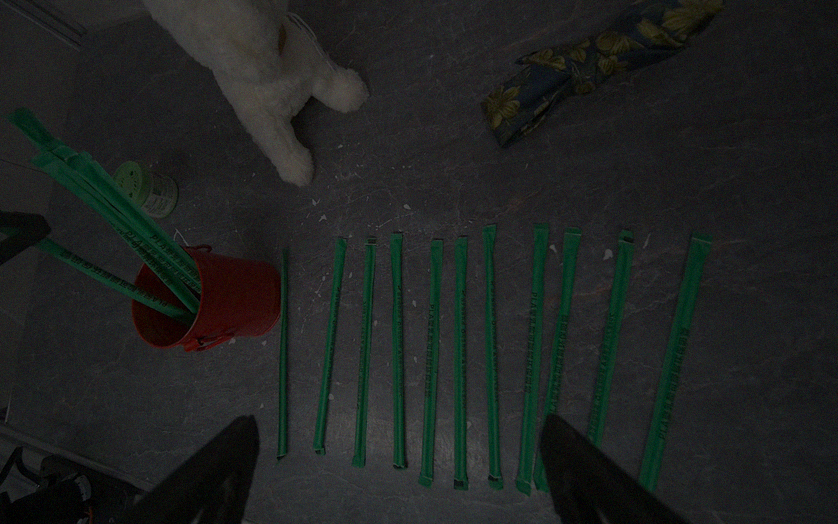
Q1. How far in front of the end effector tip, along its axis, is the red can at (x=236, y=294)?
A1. approx. 20.1 centimeters

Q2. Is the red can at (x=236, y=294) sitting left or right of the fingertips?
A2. left

